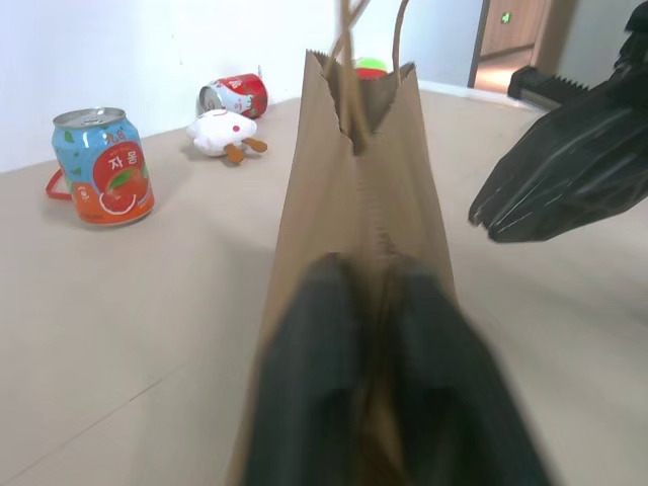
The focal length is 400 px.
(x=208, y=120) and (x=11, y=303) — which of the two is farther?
(x=208, y=120)

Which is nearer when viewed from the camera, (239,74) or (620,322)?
(620,322)

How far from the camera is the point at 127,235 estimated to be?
348 mm

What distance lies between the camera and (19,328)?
251 mm

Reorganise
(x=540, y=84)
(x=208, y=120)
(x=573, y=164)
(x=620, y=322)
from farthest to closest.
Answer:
(x=208, y=120) > (x=620, y=322) > (x=540, y=84) > (x=573, y=164)

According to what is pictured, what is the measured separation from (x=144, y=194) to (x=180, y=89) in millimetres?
283

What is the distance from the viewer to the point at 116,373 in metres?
0.222

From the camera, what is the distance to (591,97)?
119mm

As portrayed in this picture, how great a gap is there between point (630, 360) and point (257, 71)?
63.8 cm

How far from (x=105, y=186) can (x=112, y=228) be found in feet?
0.129

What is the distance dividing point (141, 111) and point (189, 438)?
1.620 feet

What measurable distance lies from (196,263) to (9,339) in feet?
0.409

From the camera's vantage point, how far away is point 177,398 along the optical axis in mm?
209

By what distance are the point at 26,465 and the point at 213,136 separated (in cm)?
37.4

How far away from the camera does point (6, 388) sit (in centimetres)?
21.3

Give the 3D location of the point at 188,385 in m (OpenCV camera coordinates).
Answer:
(-0.074, 0.077, 0.215)

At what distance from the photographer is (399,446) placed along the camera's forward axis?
0.230 feet

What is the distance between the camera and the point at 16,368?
0.224 m

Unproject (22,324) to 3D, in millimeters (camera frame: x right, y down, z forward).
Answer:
(-194, 52, 254)

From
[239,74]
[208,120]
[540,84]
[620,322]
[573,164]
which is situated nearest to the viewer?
[573,164]

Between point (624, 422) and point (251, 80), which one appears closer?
point (624, 422)

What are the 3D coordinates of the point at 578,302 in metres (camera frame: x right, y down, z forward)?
(0.173, 0.040, 0.272)

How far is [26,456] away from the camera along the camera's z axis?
18.2cm
